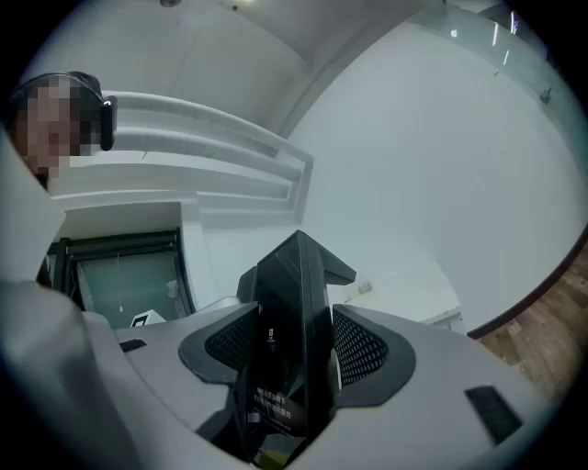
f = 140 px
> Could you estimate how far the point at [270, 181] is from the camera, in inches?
52.3 inches
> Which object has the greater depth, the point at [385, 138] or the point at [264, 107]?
the point at [264, 107]
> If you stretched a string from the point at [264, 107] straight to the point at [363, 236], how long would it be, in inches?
85.7 inches
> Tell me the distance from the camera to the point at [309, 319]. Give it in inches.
3.6 inches
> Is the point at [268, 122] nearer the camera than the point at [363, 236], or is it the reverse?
the point at [363, 236]
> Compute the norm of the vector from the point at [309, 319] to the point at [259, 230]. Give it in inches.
41.9 inches
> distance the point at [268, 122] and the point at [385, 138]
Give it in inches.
67.1 inches
